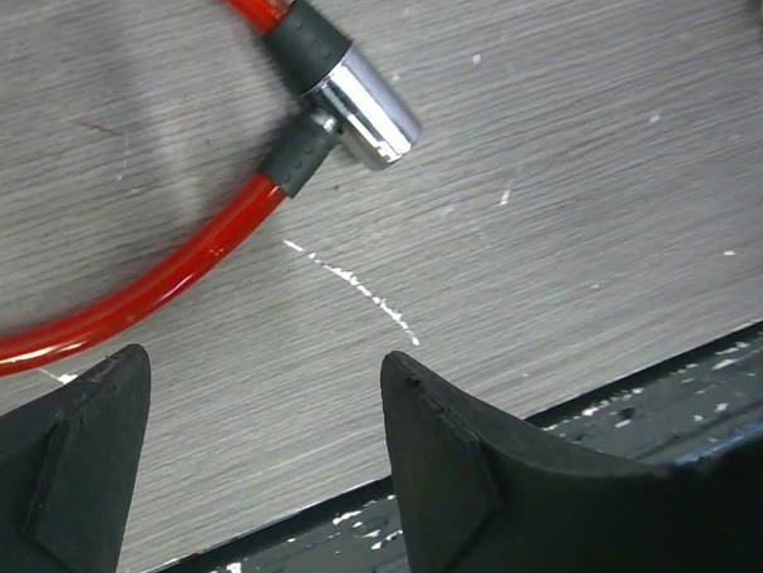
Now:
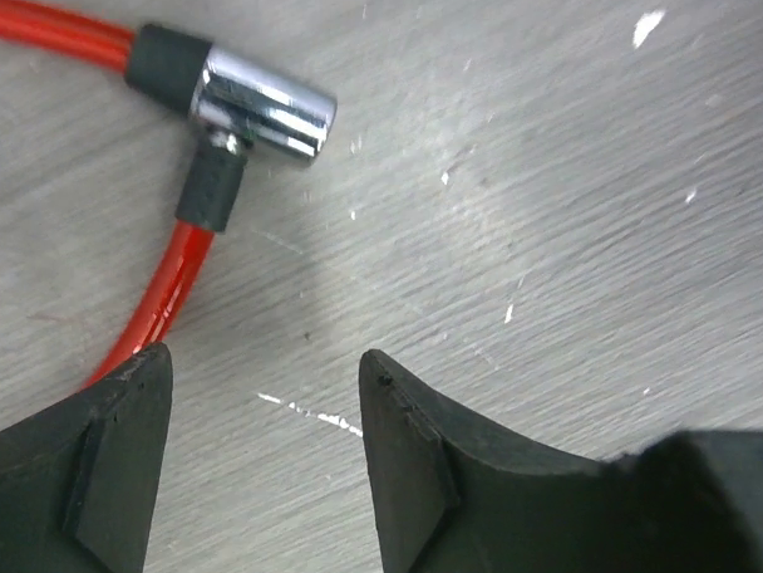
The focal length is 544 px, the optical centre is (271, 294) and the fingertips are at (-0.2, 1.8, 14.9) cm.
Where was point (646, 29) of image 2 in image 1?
out of view
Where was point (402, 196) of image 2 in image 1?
[439, 68]
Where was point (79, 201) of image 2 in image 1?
[147, 4]
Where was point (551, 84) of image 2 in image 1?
out of view
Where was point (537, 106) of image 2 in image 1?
[559, 9]
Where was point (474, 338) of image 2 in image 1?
[475, 215]
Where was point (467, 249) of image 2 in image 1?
[483, 130]
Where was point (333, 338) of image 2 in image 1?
[358, 194]
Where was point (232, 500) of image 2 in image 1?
[241, 346]
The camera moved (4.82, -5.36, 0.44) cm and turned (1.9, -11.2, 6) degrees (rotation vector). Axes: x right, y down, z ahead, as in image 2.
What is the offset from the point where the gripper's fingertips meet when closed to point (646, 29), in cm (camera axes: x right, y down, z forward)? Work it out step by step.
Same point in image 1: out of view, so can't triangulate
Estimated depth ≈ 18.1 cm
Right of the camera ≈ 12.7 cm
Down from the camera ≈ -8.9 cm
From the fingertips = (right, down, depth) - fingertips = (12.7, -8.9, 18.1) - (-0.2, 1.8, 14.9) = (12.9, -10.7, 3.2) cm
If I closed now, would that point be between the fingertips? no
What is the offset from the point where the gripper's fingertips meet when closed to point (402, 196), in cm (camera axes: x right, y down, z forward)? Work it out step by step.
Same point in image 1: (439, 68)
Lens distortion: small
Corrected for the turn = (439, 68) rotated by (-1.9, 11.2, -6) degrees = (535, 49)
Shift in y = 49 - 196 = -147 px
Pixels from centre = 49 - 294 = -245 px
Depth = (focal length * move down - pixels from centre * move ahead) / shift = (544 * (-5.36) - (-245) * 0.44) / (-147) = (-2915.84 - (-107.8)) / (-147) = -2808.04 / (-147) = 19.1 cm
Right of the camera = (x - centre x) * depth / focal length = (402 - 271) * 19.1 / 544 = 4.6 cm
Down from the camera = (y - centre y) * depth / focal length = (196 - 294) * 19.1 / 544 = -3.4 cm
From the fingertips = (right, down, depth) - fingertips = (4.6, -3.4, 19.1) - (-0.2, 1.8, 14.9) = (4.8, -5.2, 4.2) cm
If I closed now, would that point be between the fingertips? no
